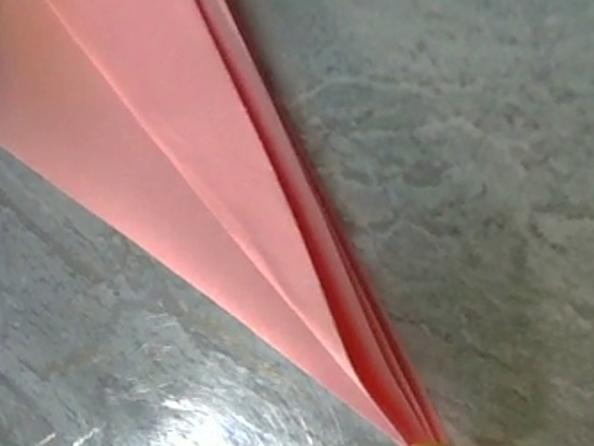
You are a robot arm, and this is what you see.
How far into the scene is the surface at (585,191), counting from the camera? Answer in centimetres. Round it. 7 cm
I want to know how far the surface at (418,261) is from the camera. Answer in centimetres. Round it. 9 cm
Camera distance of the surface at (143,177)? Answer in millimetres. 125 mm
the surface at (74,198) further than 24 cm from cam no
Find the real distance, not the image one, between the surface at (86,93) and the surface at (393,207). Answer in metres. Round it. 0.06 m
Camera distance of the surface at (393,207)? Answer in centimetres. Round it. 9 cm
